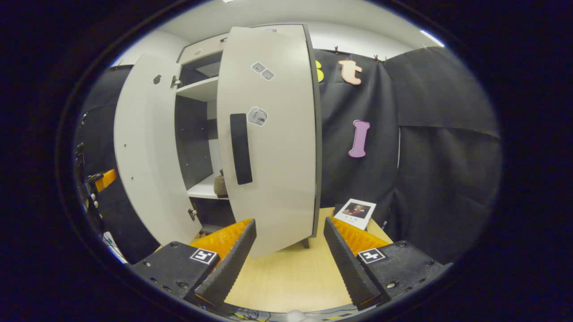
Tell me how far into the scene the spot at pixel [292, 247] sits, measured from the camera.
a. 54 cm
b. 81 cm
a
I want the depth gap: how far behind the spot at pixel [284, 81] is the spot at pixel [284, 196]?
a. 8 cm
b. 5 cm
a
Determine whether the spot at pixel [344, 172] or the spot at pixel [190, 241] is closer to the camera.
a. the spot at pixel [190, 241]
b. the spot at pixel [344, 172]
a
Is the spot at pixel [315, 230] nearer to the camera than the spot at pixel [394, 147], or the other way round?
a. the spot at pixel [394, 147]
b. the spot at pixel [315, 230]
b
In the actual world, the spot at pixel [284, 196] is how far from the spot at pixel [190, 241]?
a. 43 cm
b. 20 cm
a
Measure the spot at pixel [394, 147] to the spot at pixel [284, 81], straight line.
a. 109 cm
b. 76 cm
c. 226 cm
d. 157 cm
a
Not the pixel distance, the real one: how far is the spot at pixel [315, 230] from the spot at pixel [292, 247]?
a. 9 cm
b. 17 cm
b
